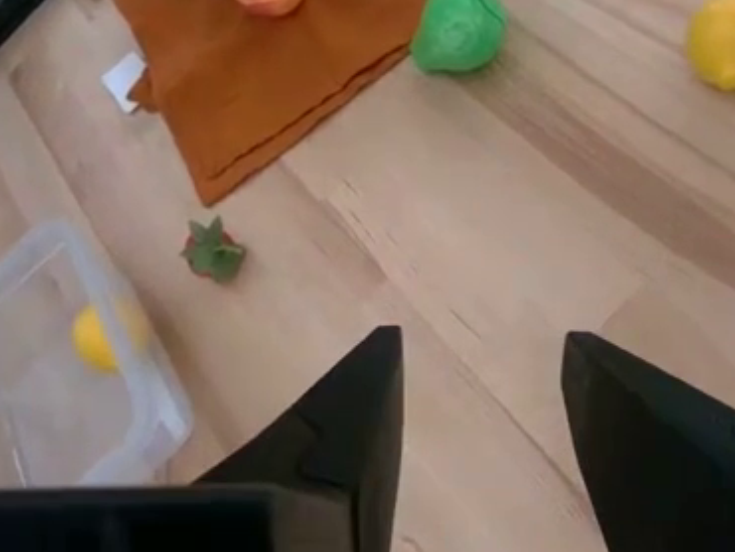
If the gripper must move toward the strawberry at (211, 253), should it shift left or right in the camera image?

left

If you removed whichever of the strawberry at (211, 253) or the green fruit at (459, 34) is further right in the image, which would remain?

the strawberry

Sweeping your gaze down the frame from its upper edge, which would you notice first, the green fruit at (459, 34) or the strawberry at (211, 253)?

the green fruit

